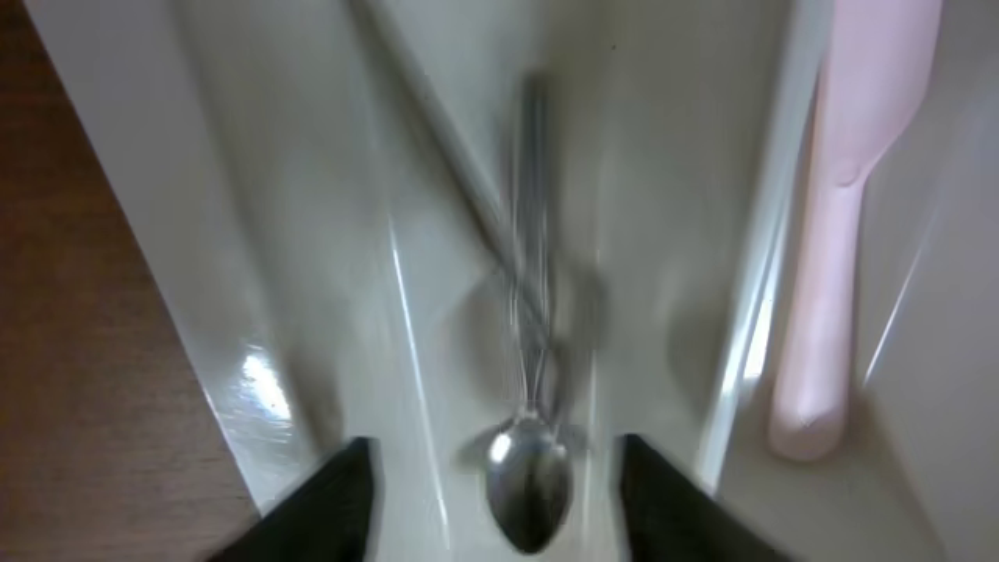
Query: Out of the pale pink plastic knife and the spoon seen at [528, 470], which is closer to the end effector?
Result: The spoon
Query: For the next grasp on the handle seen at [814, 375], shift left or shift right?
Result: Right
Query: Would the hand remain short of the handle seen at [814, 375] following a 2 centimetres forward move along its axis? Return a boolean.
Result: True
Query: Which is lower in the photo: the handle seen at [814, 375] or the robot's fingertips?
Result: The robot's fingertips
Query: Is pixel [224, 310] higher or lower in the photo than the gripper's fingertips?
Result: Higher
